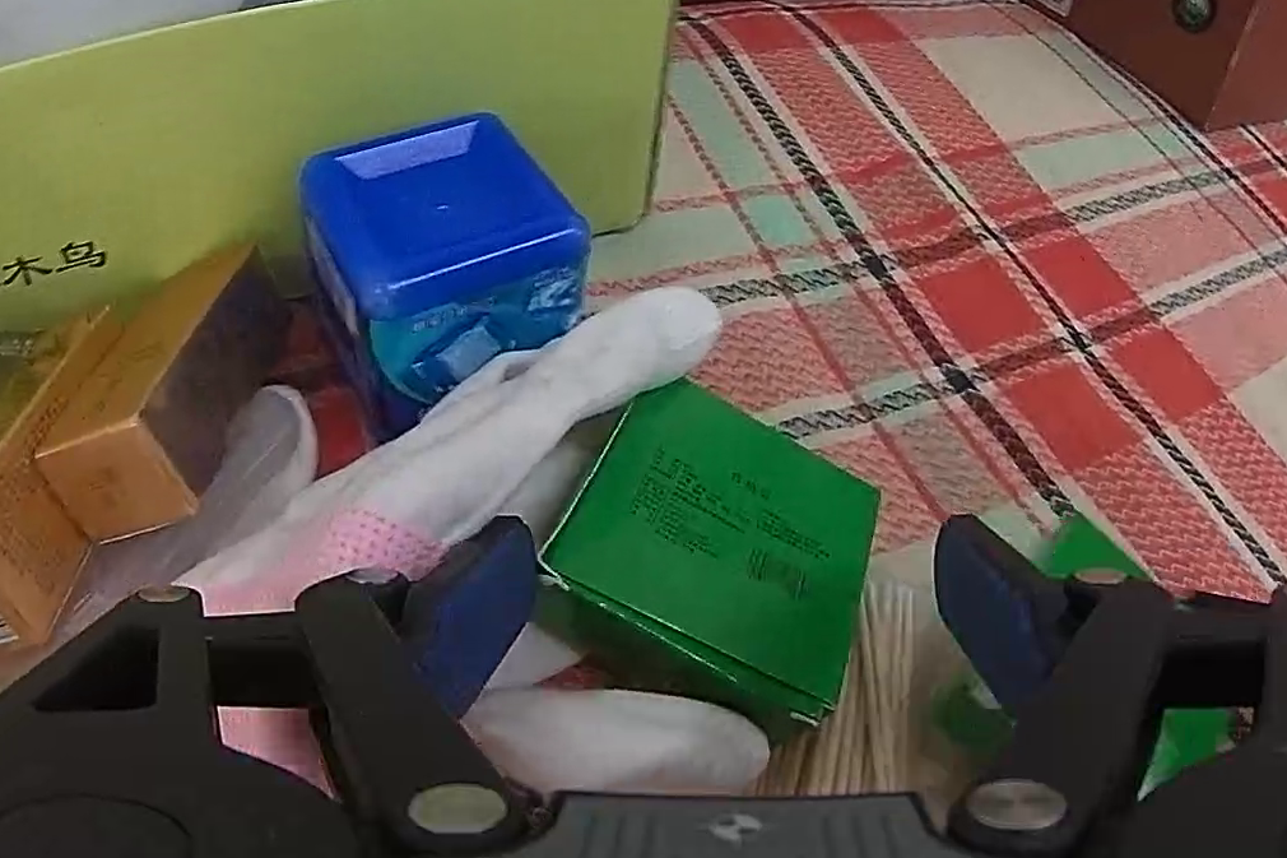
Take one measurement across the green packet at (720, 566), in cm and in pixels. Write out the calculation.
Physical span ≈ 5.8 cm
Endpoints: (585, 484), (850, 644)
Apparent span = √((850 − 585)² + (644 − 484)²) = 310 px
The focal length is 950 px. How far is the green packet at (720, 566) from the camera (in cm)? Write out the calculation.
Depth = focal length × physical span / apparent span = 950 × 5.8 / 310 = 17.8 cm
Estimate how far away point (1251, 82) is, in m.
0.391
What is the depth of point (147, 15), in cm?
29.3
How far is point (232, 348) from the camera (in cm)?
19.0
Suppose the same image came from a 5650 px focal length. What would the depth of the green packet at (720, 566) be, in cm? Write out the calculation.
Depth = focal length × physical span / apparent span = 5650 × 5.8 / 310 = 105.7 cm
